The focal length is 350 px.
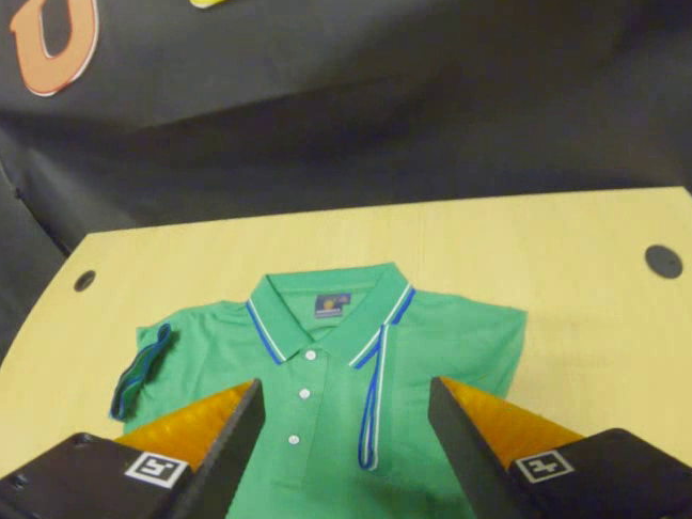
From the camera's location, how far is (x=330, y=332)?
0.313 meters

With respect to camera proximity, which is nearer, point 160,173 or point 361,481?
point 361,481

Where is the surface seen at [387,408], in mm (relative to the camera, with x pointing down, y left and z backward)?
(138, -33, -252)

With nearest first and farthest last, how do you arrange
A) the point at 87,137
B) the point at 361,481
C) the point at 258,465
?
the point at 361,481 → the point at 258,465 → the point at 87,137

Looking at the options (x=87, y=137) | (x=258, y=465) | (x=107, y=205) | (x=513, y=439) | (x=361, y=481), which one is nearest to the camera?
(x=513, y=439)

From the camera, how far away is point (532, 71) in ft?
0.893

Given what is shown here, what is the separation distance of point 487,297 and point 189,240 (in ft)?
1.366

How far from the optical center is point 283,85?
1.144 feet

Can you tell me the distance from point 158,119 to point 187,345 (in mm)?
362

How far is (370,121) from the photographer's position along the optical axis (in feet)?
1.227

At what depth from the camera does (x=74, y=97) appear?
1.218 ft

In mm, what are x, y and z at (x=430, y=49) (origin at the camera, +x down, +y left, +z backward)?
(-243, -89, -281)

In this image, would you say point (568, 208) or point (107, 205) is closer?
point (568, 208)

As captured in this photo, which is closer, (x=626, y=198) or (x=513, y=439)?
(x=513, y=439)

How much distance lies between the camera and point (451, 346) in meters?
0.280

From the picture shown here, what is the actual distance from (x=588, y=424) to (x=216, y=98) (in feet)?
1.865

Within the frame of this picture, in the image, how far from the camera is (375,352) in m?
0.292

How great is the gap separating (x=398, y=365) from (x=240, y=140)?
1.226 feet

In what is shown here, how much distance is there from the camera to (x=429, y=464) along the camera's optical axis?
0.686 ft

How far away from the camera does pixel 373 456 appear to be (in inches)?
8.77

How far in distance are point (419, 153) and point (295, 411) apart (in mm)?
354

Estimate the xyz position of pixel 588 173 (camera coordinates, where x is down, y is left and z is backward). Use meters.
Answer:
(-0.123, -0.326, -0.358)

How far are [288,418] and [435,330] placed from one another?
15.6 cm
